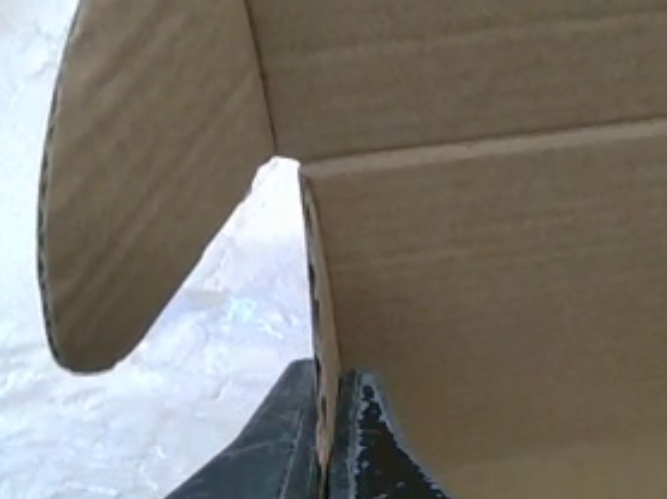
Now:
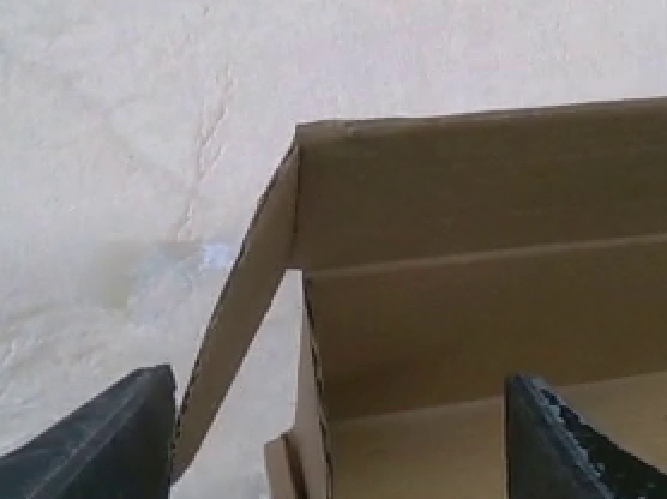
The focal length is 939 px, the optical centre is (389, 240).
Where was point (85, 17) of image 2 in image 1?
hidden
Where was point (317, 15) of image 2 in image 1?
hidden
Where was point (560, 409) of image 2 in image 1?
on the gripper
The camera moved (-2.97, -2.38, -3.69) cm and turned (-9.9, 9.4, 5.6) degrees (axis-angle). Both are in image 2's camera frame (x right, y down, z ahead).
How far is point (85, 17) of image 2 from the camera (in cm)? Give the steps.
Match in image 1: hidden, so can't triangulate
Estimated depth ≈ 31.2 cm
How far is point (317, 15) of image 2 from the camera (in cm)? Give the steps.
Match in image 1: hidden, so can't triangulate
Estimated depth ≈ 31.9 cm
